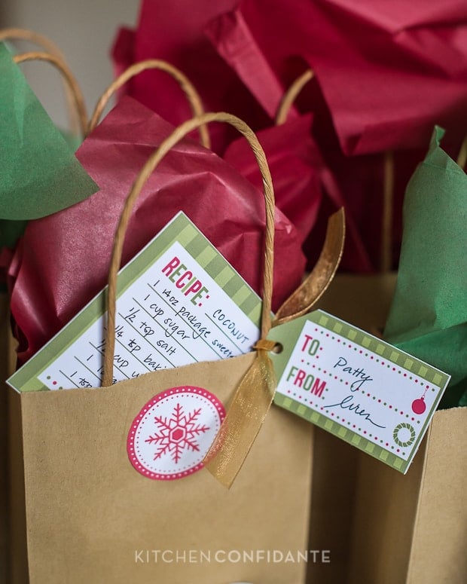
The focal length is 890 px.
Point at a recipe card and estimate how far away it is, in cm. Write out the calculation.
Pixel: (154, 318)
Endpoints: (12, 386), (238, 275)
Apparent span = sqrt((238 - 12)^2 + (386 - 275)^2) = 252 px
Physical span: about 12.5 cm
Depth = focal length * physical span / apparent span = 890 * 12.5 / 252 = 44.1 cm
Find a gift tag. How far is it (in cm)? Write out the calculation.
Pixel: (355, 386)
Endpoints: (270, 333), (426, 428)
Apparent span = sqrt((426 - 270)^2 + (428 - 333)^2) = 183 px
Physical span: about 9.4 cm
Depth = focal length * physical span / apparent span = 890 * 9.4 / 183 = 45.7 cm
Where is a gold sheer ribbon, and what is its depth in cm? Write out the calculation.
Pixel: (262, 367)
Endpoints: (215, 475), (343, 213)
Apparent span = sqrt((343 - 215)^2 + (475 - 213)^2) = 292 px
Physical span: about 14.9 cm
Depth = focal length * physical span / apparent span = 890 * 14.9 / 292 = 45.4 cm
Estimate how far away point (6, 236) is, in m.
0.55
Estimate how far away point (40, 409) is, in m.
0.43
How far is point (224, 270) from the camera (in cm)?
45.0
